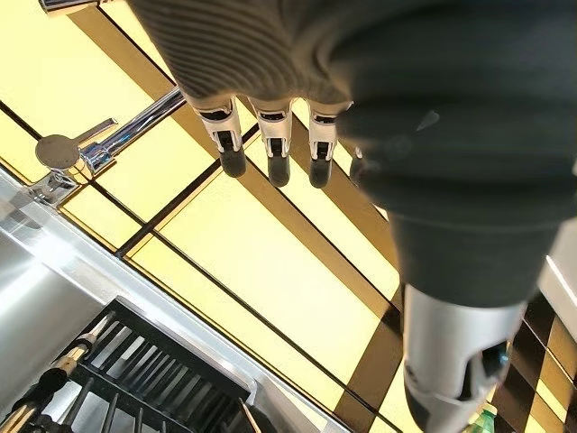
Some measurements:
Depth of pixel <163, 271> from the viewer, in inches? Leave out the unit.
30.8
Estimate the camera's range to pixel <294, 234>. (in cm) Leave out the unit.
100.7
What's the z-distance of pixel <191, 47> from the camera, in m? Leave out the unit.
0.069
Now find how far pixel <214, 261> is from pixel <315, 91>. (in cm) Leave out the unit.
83.7
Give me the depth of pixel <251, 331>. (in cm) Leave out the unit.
92.7
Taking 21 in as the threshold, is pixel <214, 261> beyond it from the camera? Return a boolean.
true
